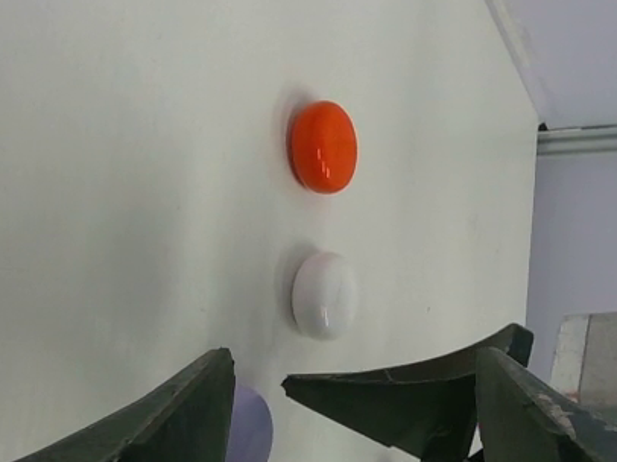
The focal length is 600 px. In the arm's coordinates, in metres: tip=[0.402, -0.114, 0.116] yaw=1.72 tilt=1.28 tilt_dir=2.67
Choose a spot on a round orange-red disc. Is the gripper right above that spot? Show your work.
Round orange-red disc: pixel (324, 149)
Where the gripper would land: (71, 342)
Offset right in the picture ~ 0.131 m
Offset up in the picture ~ 0.090 m
Picture right, in the arm's axes = (cos(yaw), sin(yaw)) = (cos(1.72), sin(1.72)) = (-0.149, 0.989)
Picture up, in the arm's axes = (-sin(yaw), cos(yaw)) = (-0.989, -0.149)
Move = offset right * picture right + offset up * picture up = 0.131 * (-0.149, 0.989) + 0.090 * (-0.989, -0.149) = (-0.109, 0.116) m
Target = tip + move = (0.402, -0.114) + (-0.109, 0.116) = (0.293, 0.002) m
Length of the move = sqrt((-0.109)**2 + 0.116**2) = 0.159 m
Lined up (within 0.02 m)? 0.159 >= 0.02, so no
